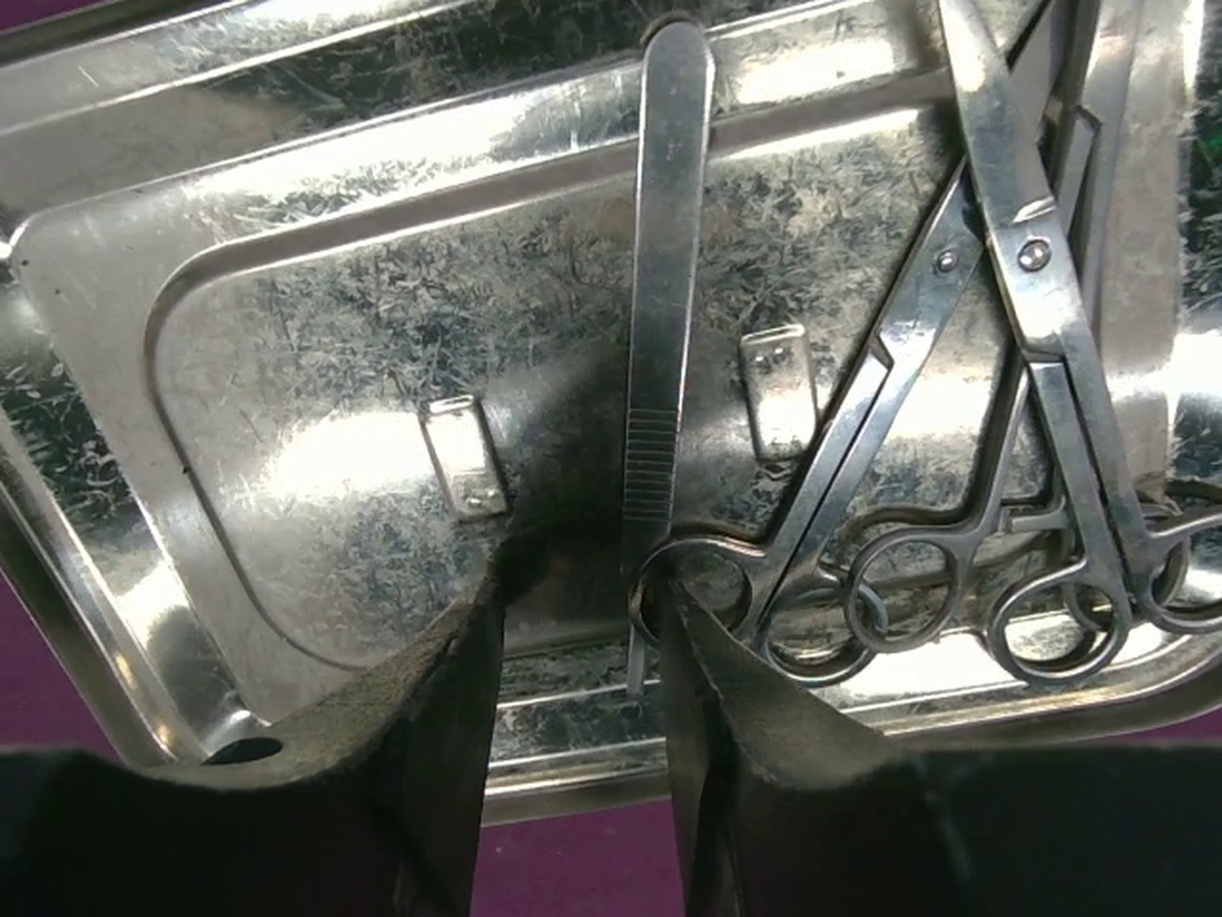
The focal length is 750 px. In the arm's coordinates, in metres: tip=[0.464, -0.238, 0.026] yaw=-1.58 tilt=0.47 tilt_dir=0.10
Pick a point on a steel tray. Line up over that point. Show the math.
Steel tray: at (316, 239)
Where the gripper would land: (583, 579)
Offset right in the image: about -0.046 m
Offset up in the image: about 0.066 m
Image right, in the arm's axes = (cos(yaw), sin(yaw)) = (cos(-1.58), sin(-1.58)) = (-0.009, -1.000)
Image up, in the arm's axes = (-sin(yaw), cos(yaw)) = (1.000, -0.009)
Move = offset right * image right + offset up * image up = -0.046 * (-0.009, -1.000) + 0.066 * (1.000, -0.009) = (0.066, 0.045) m
Goal = tip + move = (0.464, -0.238) + (0.066, 0.045) = (0.530, -0.193) m
Distance to move = sqrt(0.066^2 + 0.045^2) = 0.080 m
Already lined up (within 0.02 m)? 0.080 >= 0.02, so no
